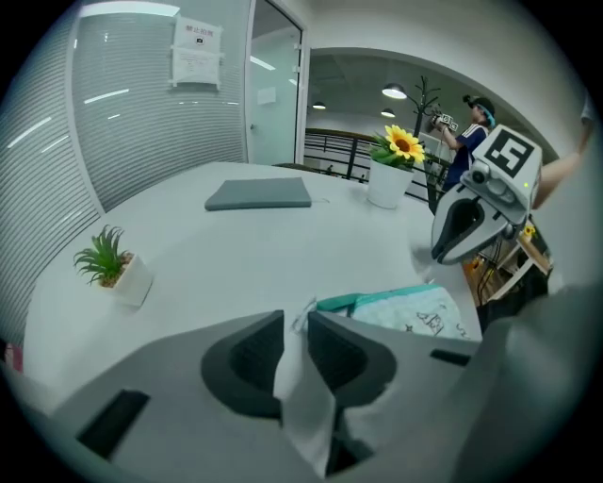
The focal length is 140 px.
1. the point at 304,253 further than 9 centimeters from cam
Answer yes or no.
yes
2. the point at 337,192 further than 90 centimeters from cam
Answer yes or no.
no
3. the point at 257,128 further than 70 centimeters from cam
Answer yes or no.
yes
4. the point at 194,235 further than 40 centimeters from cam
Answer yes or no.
no
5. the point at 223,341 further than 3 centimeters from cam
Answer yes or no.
yes
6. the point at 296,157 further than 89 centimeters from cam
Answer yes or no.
yes
